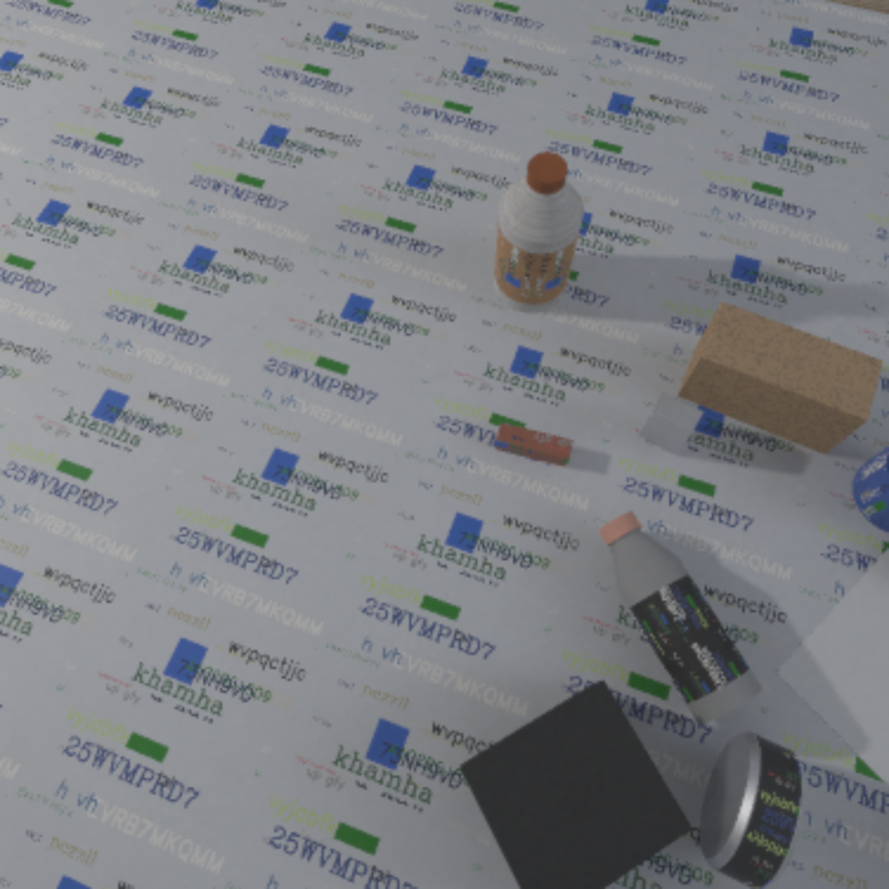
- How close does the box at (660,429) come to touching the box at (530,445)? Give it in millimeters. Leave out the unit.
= 59
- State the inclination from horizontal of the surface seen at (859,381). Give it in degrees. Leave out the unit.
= 0
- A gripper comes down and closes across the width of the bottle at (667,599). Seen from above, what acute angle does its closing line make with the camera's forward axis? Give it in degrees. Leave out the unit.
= 63
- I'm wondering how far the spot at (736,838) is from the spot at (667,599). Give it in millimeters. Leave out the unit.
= 146
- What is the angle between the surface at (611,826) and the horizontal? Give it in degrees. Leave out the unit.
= 0
